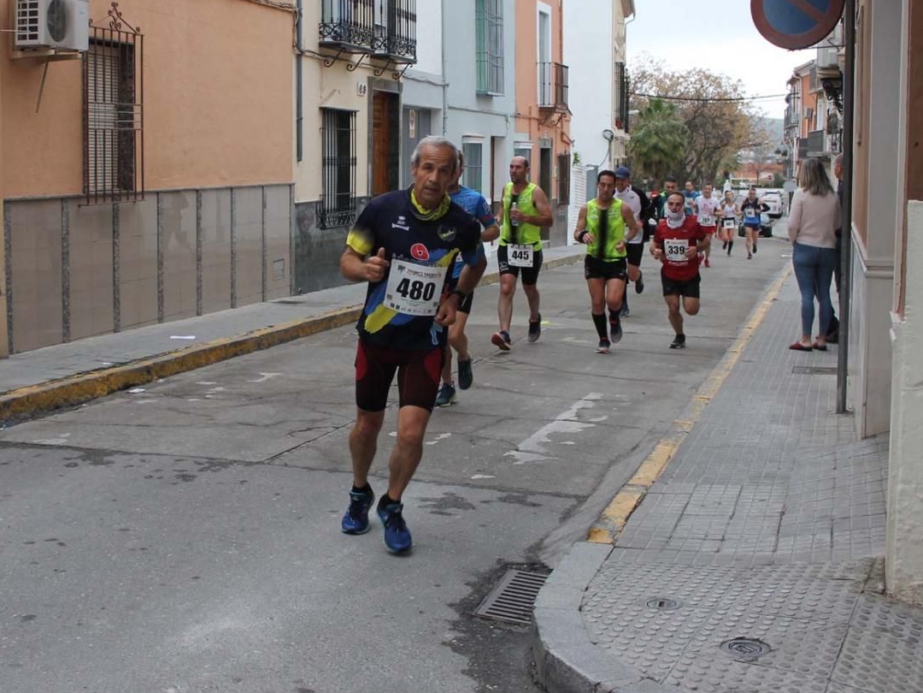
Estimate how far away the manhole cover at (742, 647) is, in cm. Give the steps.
Opposite edges: (721, 649), (771, 649)
True span ≈ 16.2 cm
Span in the image = 771 − 721 = 50 px
Focal length ≈ 1180 px
Distance from the camera = focal length × true span / span in the image = 1180 × 16.2 / 50 = 382.3 cm
